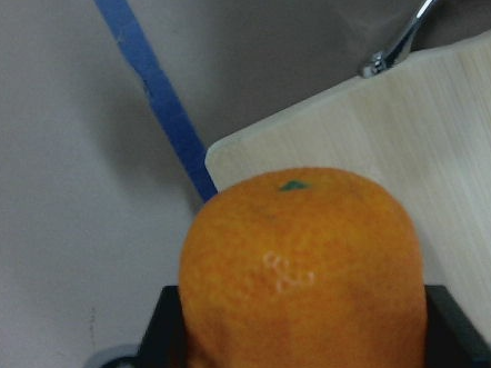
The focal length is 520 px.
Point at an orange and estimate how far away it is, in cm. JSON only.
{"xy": [301, 284], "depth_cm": 11.9}
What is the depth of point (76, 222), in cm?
19.7
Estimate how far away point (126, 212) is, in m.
0.197
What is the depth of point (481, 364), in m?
0.111
